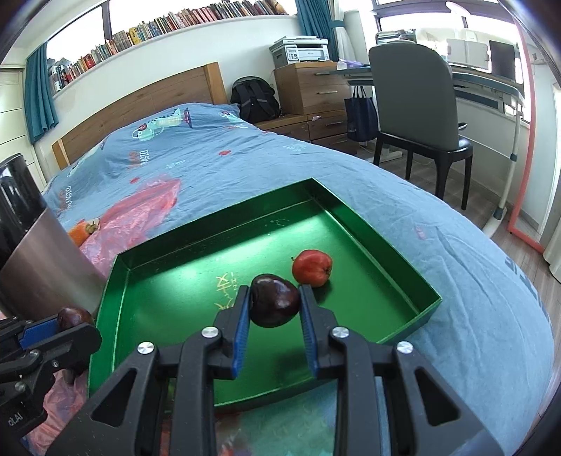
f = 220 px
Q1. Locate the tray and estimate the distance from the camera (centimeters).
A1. (354, 218), 20.9 centimetres

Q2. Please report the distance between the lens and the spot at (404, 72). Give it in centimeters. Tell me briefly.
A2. Roughly 54.8 centimetres.

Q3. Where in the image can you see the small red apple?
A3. (312, 267)

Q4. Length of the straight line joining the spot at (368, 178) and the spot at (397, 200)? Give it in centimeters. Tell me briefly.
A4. I get 7.6 centimetres.

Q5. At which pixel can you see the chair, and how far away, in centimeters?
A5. (417, 88), 54.7 centimetres

